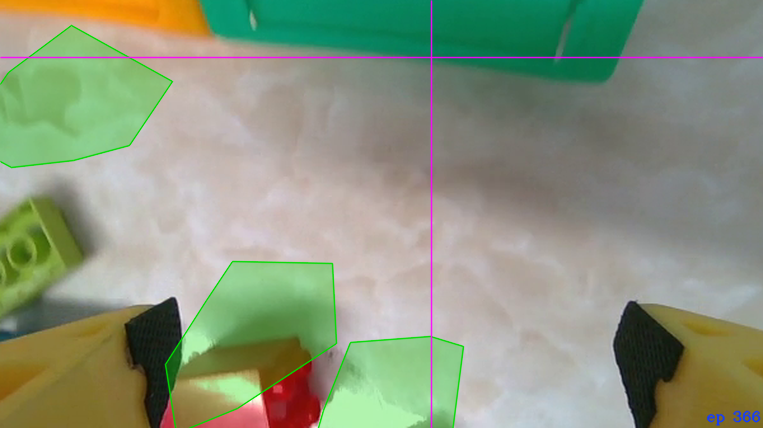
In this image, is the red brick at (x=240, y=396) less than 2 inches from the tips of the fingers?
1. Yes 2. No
2
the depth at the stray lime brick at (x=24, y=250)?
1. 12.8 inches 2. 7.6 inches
2
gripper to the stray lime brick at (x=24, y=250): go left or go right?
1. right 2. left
2
